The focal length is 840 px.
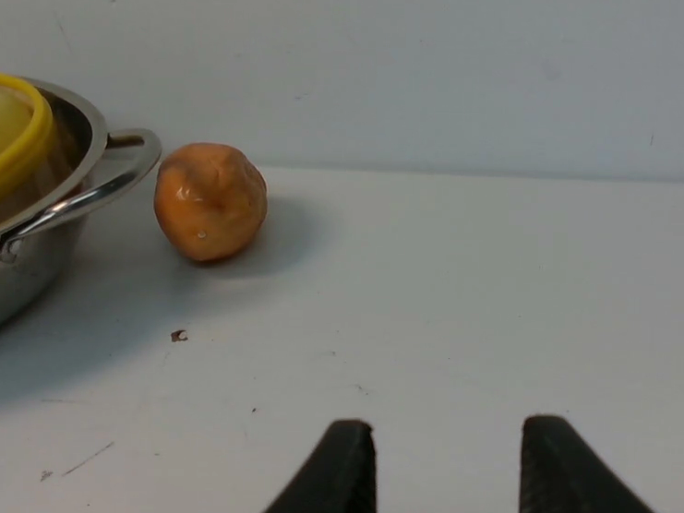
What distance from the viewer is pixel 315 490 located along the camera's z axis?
9.3 cm

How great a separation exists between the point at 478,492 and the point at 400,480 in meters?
0.032

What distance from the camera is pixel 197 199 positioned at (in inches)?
17.99

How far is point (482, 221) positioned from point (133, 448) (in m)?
0.256

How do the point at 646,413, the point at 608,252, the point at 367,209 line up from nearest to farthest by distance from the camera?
the point at 646,413 → the point at 608,252 → the point at 367,209

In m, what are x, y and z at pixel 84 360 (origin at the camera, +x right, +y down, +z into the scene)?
(-0.125, 0.051, 0.426)

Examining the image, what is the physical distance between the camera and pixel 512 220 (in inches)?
20.53

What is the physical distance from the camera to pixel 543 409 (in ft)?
1.207

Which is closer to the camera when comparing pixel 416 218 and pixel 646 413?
pixel 646 413

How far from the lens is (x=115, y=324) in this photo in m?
0.450

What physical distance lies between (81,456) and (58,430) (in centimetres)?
2.3

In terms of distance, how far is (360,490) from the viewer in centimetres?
9.6

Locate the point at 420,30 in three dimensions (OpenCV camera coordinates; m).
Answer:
(0.051, -0.145, 0.538)

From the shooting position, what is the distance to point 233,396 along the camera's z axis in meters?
0.392

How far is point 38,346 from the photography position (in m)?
0.438

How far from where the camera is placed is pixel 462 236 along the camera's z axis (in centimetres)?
50.9

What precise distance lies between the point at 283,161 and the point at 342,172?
4.5 cm

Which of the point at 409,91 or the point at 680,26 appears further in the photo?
the point at 409,91

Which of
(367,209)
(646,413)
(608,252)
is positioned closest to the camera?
(646,413)

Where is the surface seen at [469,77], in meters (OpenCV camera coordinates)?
(0.084, -0.119, 0.547)

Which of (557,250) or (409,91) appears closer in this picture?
(557,250)

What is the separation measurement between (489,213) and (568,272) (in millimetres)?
83

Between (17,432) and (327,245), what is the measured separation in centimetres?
20.0
